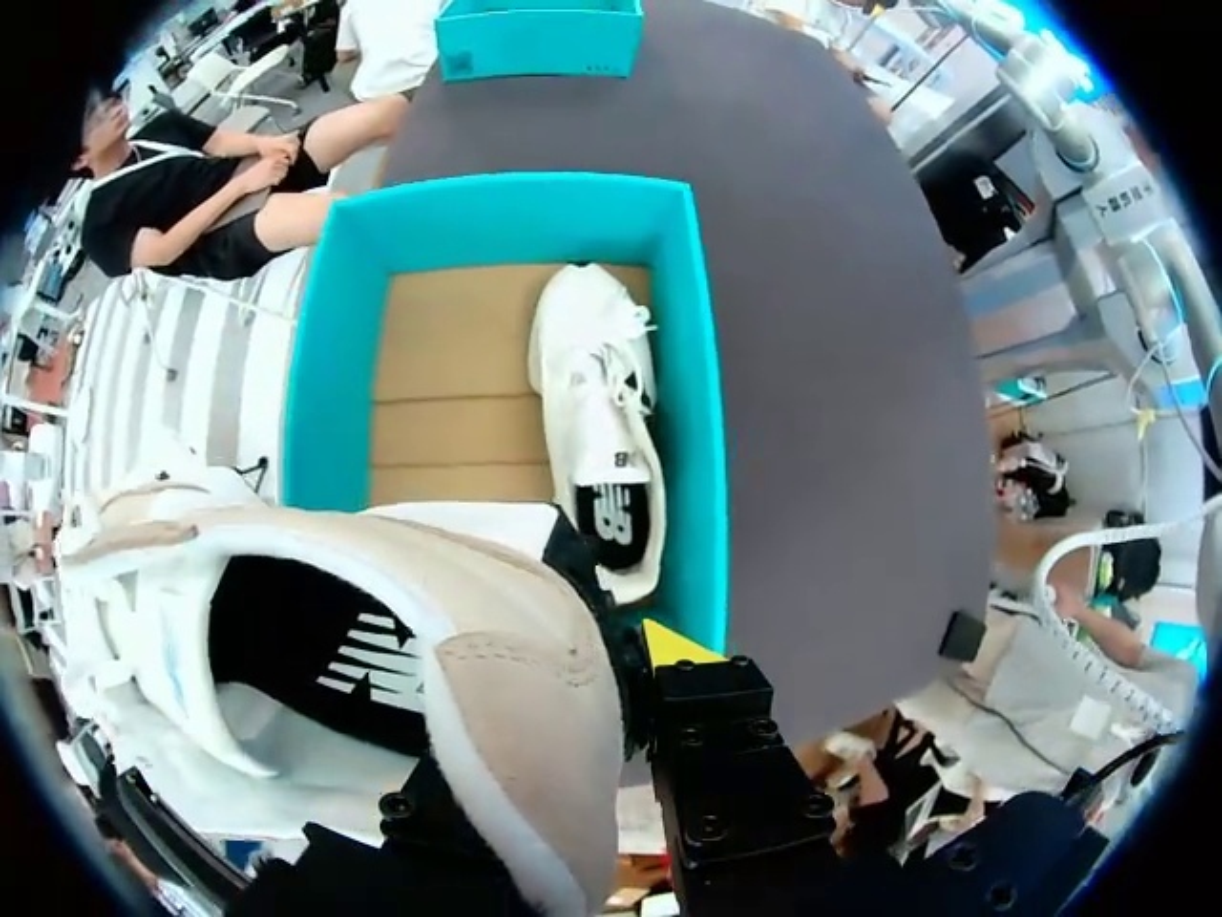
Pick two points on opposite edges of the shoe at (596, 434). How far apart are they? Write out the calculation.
True size ≈ 7.2 cm
Edge pixels: (546, 439), (647, 430)
Size in pixels = √((647 - 546)² + (439 - 430)²) = 101 px
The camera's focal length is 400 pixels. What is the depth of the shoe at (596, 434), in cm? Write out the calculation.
Distance = focal length × true size / size in pixels = 400 × 7.2 / 101 = 28.5 cm
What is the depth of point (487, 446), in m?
0.364
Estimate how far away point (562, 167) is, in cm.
39.6
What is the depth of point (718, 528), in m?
0.251
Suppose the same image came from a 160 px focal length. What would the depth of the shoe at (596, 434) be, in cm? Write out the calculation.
Distance = focal length × true size / size in pixels = 160 × 7.2 / 101 = 11.4 cm
